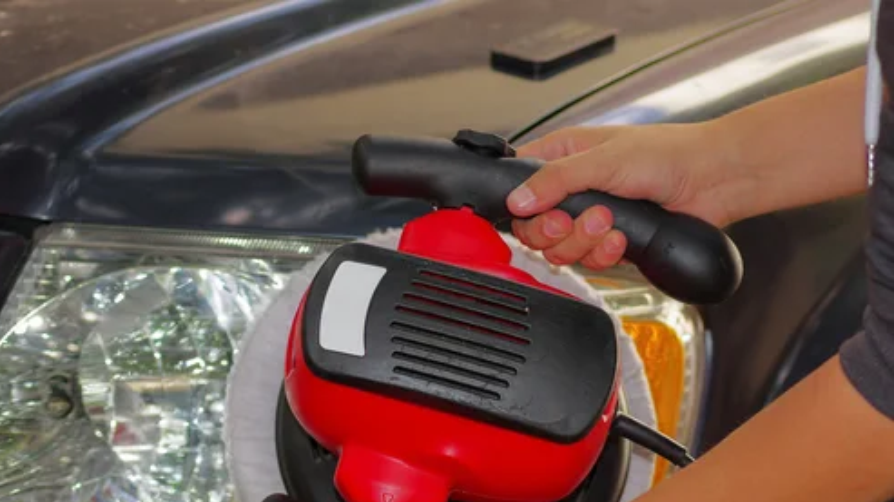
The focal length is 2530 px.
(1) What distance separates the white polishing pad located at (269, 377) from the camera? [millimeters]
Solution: 1493 millimeters
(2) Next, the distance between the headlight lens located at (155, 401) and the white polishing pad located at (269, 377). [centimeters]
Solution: 7.9 centimeters
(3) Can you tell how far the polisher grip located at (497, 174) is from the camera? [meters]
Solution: 1.465 meters
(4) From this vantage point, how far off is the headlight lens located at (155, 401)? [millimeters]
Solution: 1528 millimeters
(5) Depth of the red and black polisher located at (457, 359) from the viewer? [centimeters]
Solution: 135.8 centimeters
